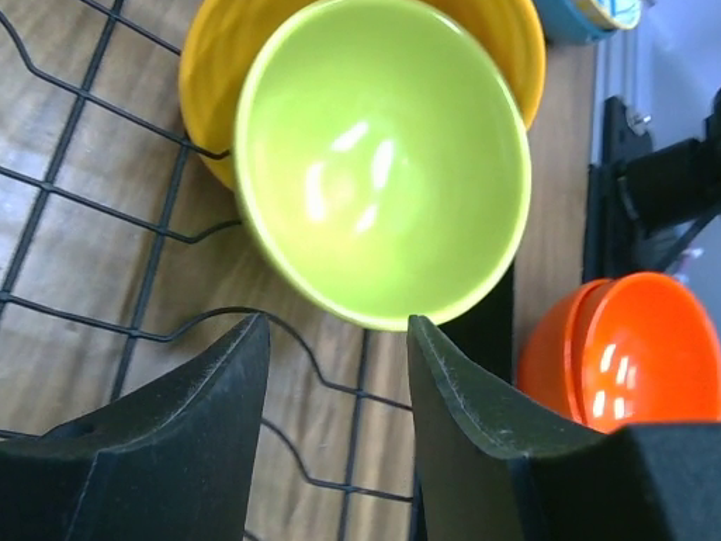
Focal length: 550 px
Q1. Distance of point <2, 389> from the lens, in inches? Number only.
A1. 6.5

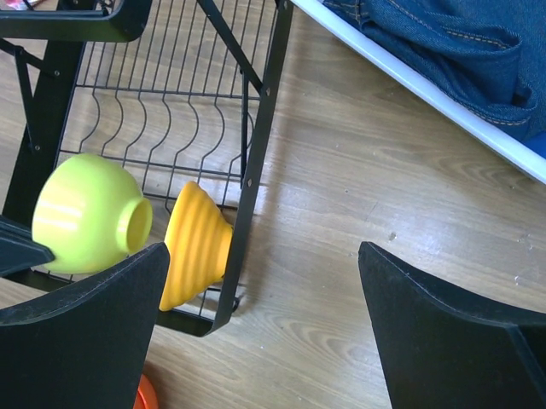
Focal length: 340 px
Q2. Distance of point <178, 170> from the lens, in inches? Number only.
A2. 16.3

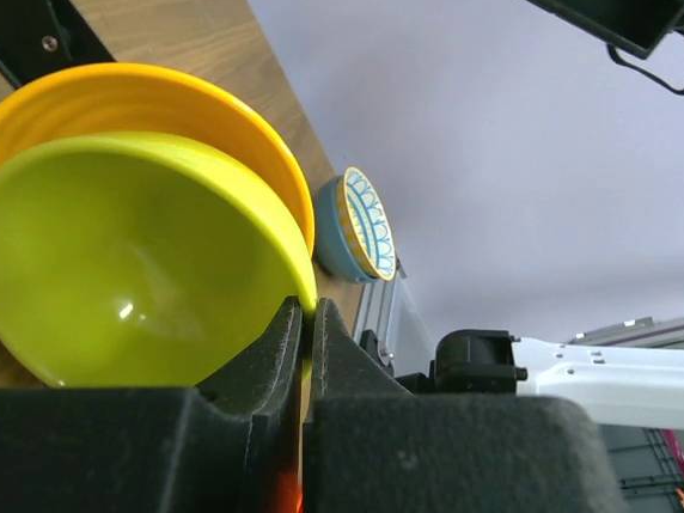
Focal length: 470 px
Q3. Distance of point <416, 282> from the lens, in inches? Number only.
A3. 29.0

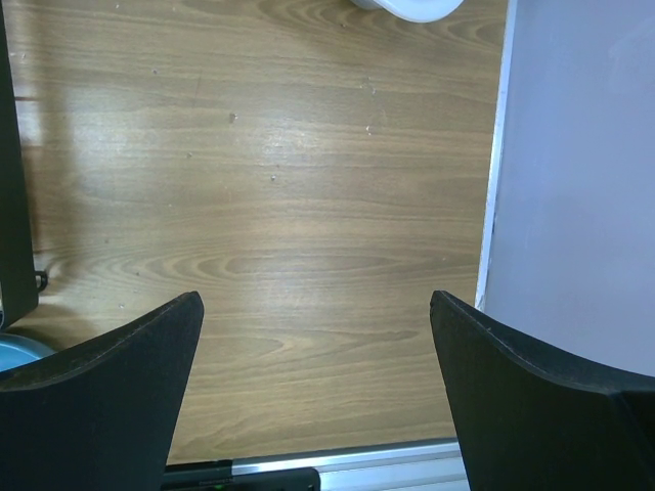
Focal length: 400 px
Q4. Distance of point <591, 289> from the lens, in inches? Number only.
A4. 12.5

